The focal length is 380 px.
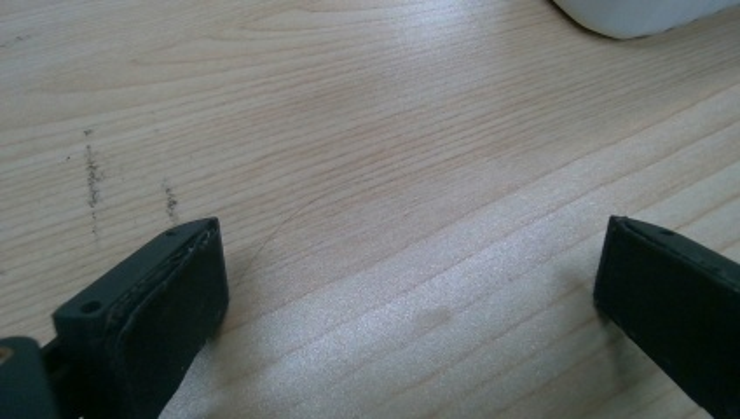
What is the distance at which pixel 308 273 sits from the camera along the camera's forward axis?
0.099 m

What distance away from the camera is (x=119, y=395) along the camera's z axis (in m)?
0.055

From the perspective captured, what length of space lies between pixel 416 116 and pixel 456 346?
70 millimetres

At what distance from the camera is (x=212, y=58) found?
0.132m

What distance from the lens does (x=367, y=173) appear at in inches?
4.41

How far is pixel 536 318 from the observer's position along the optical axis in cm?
9.4

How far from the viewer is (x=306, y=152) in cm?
11.5

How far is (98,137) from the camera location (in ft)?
0.385

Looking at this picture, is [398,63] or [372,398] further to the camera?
[398,63]

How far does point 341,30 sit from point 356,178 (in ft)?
0.207

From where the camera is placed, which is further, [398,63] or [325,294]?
[398,63]

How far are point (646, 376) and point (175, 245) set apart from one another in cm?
10.9

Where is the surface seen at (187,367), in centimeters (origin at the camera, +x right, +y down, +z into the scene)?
(-3.4, 3.0, 7.1)

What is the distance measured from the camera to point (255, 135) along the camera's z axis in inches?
4.64

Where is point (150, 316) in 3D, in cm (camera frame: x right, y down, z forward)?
(-3.5, 1.7, 6.0)

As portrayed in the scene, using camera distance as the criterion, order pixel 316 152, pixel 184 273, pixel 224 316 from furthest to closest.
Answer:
pixel 316 152, pixel 224 316, pixel 184 273
